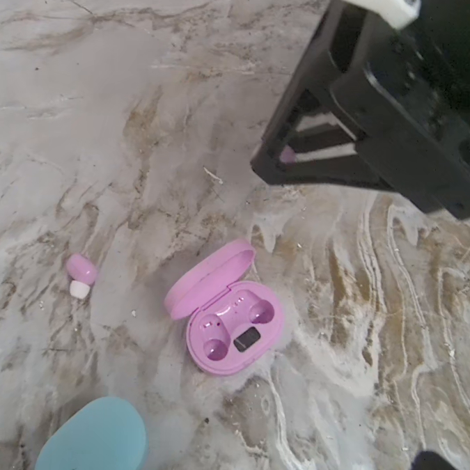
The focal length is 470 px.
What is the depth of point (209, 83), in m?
0.383
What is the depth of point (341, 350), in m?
0.276
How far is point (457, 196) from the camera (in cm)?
14.6
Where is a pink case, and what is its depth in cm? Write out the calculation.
Pixel: (226, 305)
Endpoints: (201, 262), (253, 360)
Apparent size = sqrt((253 - 201)^2 + (360 - 262)^2) = 111 px
Real size: about 6.1 cm
Distance = focal length * real size / apparent size = 470 * 6.1 / 111 = 25.8 cm
